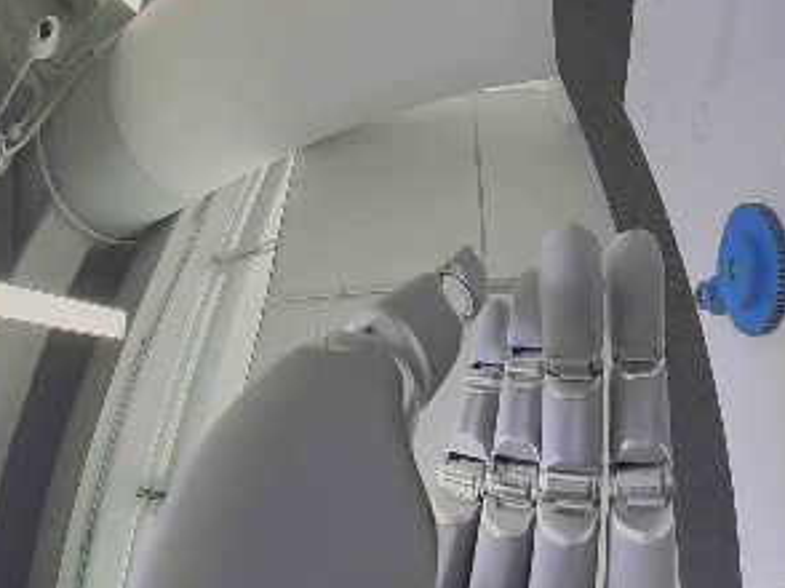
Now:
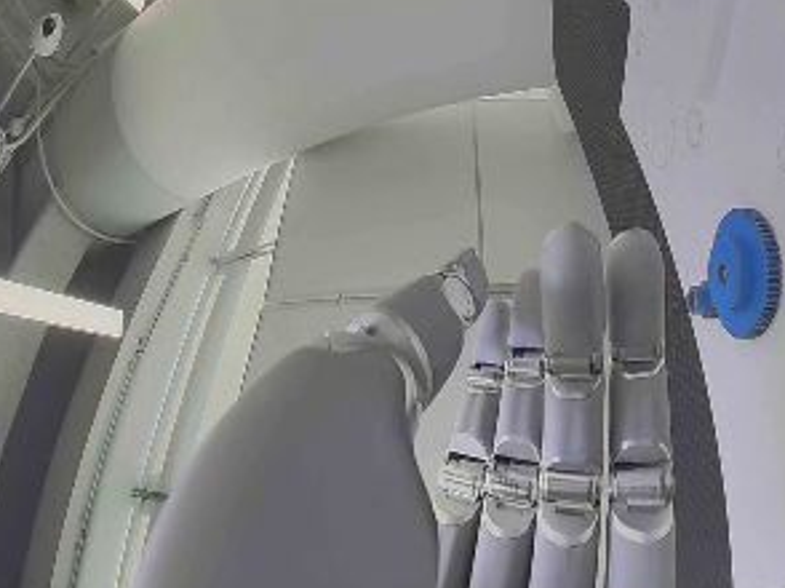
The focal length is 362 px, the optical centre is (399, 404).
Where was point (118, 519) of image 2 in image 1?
[124, 520]
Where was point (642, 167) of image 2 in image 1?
[647, 159]
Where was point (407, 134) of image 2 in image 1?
[407, 129]
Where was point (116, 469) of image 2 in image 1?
[120, 469]
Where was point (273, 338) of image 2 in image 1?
[275, 336]
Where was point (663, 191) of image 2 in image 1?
[669, 184]
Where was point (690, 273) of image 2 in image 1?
[698, 269]
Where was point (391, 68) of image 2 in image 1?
[390, 62]
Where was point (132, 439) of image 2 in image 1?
[136, 440]
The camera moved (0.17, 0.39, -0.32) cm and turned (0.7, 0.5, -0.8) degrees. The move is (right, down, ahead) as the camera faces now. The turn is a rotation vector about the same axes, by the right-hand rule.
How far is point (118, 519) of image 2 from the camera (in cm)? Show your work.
Same point in image 1: (124, 520)
Lens distortion: too large to triangulate
Depth: about 119.7 cm
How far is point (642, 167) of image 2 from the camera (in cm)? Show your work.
Same point in image 1: (647, 159)
Lens distortion: too large to triangulate
Depth: about 29.0 cm
